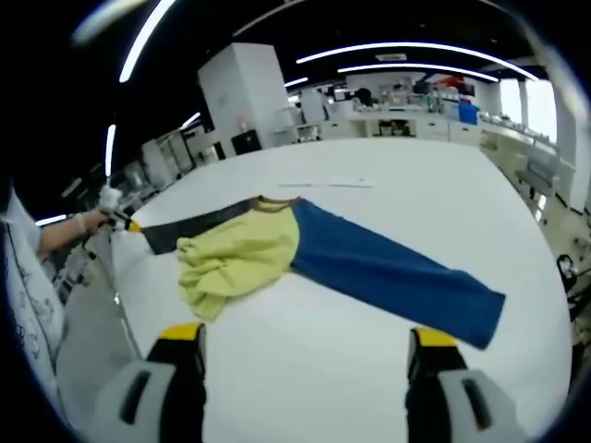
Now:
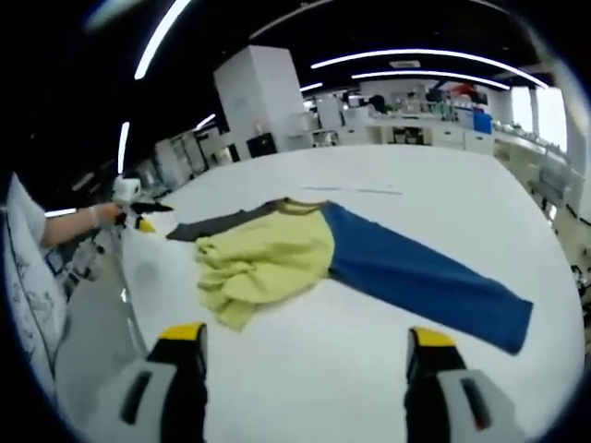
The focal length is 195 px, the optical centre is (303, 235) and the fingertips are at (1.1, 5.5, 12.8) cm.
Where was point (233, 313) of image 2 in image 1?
[207, 306]
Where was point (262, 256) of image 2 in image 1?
[232, 252]
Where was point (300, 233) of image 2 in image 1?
[271, 230]
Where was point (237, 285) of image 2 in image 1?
[211, 280]
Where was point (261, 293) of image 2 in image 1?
[230, 287]
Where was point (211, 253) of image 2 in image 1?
[190, 252]
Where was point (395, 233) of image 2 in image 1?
[359, 227]
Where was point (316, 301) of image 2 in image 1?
[278, 293]
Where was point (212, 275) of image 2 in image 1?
[191, 272]
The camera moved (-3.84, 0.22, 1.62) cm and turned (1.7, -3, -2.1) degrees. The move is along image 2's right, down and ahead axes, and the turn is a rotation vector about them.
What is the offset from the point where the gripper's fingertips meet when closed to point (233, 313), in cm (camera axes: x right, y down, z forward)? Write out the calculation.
In image 1: (207, 306)
Lens distortion: too large to triangulate
Depth by eye ≈ 25.1 cm
Right of the camera ≈ -10.2 cm
Down from the camera ≈ 11.2 cm
From the fingertips = (right, down, depth) - fingertips = (-10.2, 11.2, 25.1) - (1.1, 5.5, 12.8) = (-11.3, 5.7, 12.3) cm
Between the fingers? no
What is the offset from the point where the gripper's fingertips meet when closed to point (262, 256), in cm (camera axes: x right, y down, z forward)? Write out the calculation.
In image 1: (232, 252)
Lens distortion: too large to triangulate
Depth by eye ≈ 30.8 cm
Right of the camera = (x - centre x) * depth / focal length = (262 - 303) * 30.8 / 195 = -6.5 cm
Down from the camera = (y - centre y) * depth / focal length = (256 - 235) * 30.8 / 195 = 3.3 cm
From the fingertips = (right, down, depth) - fingertips = (-6.5, 3.3, 30.8) - (1.1, 5.5, 12.8) = (-7.6, -2.2, 18.0) cm
Between the fingers? no
